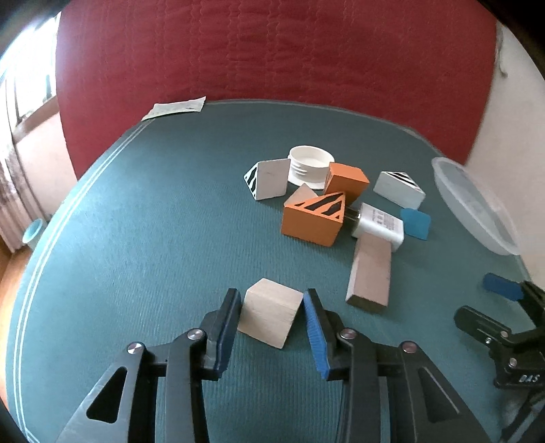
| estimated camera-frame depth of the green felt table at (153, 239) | 15 cm |
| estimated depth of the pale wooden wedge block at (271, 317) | 11 cm |
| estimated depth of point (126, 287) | 12 cm |
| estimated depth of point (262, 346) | 11 cm |
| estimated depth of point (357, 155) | 28 cm |
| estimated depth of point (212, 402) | 9 cm |
